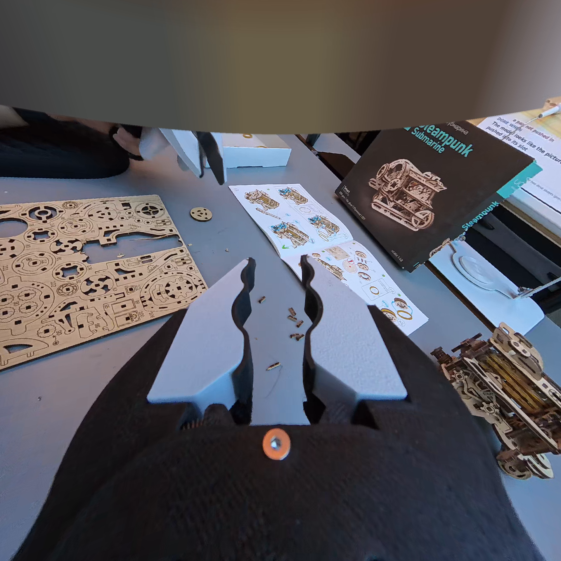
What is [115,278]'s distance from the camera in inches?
8.12

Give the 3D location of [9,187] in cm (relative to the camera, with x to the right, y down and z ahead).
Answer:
(-27.0, -9.3, 23.5)

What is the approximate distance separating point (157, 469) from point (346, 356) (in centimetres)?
5.5

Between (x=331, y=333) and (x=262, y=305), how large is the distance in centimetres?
16.2

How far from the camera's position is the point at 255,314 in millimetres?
231

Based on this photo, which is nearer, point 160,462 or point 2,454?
point 160,462

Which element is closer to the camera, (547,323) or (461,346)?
(461,346)

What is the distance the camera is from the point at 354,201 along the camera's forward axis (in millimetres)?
401

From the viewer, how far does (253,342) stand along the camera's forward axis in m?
0.212

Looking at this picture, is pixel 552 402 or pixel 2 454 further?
pixel 552 402

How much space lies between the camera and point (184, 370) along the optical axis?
0.070m

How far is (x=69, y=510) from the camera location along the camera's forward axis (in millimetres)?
45

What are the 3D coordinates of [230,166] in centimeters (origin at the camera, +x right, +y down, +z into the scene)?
(-8.3, -18.8, 38.9)

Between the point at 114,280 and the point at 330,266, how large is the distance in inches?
9.14

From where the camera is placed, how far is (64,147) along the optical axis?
10.50 inches

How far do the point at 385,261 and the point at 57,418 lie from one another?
0.381 m

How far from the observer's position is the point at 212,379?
6.7 centimetres

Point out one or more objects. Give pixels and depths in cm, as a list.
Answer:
- loose round wooden disc (201, 214): 29.7 cm
- white box (254, 151): 39.4 cm
- dark kit box (430, 194): 31.4 cm
- grey table (231, 242): 28.3 cm
- laser-cut wooden parts sheet (81, 273): 20.0 cm
